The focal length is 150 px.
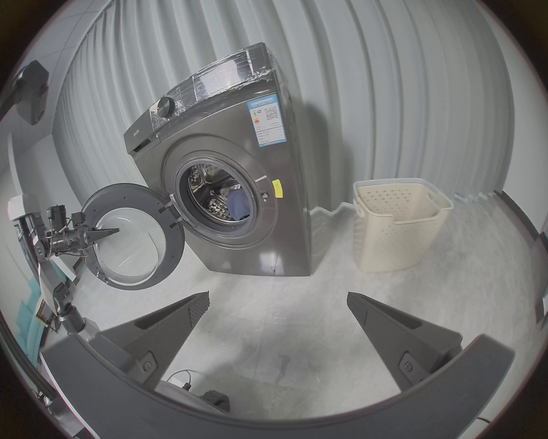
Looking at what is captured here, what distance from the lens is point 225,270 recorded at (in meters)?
0.79

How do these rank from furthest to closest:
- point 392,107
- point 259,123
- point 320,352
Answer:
point 392,107, point 320,352, point 259,123

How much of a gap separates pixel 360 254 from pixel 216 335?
29.12 inches

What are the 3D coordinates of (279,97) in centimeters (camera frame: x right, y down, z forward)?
(1.0, -26.5, 26.7)

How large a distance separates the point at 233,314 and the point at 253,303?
11.2 centimetres

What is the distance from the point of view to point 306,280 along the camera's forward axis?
67.7 cm

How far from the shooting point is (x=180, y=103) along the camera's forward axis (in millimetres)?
283

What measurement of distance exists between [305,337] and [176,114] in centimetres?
84.3

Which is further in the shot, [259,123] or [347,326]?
[347,326]

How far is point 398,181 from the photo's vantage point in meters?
0.55

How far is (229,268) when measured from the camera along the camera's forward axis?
0.77 meters

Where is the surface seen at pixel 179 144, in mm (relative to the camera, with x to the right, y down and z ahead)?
(-283, -223, 370)

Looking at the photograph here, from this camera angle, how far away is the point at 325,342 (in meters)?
0.44

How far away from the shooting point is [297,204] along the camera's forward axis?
1.418 feet

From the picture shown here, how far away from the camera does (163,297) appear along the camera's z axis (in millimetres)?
748

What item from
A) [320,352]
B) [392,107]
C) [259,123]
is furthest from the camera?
[392,107]

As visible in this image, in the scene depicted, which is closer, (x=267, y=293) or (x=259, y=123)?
(x=259, y=123)

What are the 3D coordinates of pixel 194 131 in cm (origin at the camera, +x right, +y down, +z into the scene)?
(-21.7, -23.8, 33.5)

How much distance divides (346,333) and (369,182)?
0.64m

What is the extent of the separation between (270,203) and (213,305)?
61.1 cm

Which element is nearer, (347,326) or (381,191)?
(347,326)

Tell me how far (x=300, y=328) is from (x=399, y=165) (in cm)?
108.0

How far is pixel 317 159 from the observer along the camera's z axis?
0.84m
